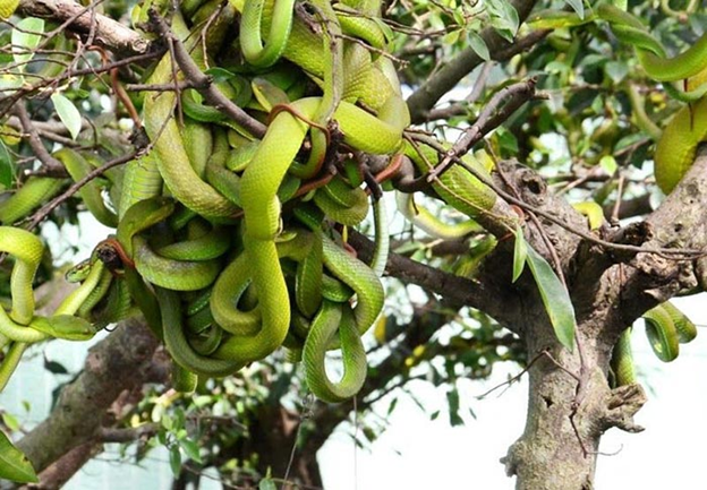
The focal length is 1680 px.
- What is the real-world size of the small leaf at <553, 299> at its longest? Reply in plain English.
- I make the small leaf at <553, 299> about 0.09 m.
- Give your best guess for how wide the small leaf at <553, 299> is. Reply in plain English.
- That'd be about 0.02 m.
- Tell me how far it is between the knot on branch at <623, 407> and the small leaf at <553, 299>. Reply in plain English.
- Around 0.19 m.
- Can you estimate how wide the knot on branch at <623, 407> actually is? Reply in plain English.
- 0.04 m or so.
- In this picture, how far from the camera is the knot on branch at <623, 407>? Reply in plain English.
- Close to 1.47 m.
